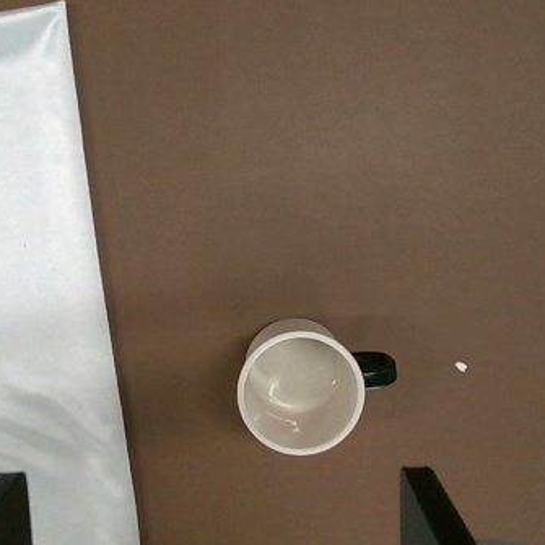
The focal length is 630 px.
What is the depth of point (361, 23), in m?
0.539
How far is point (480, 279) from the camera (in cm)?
55.2
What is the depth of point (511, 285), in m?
0.552
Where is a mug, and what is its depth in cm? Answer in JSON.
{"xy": [301, 388], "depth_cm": 55.4}
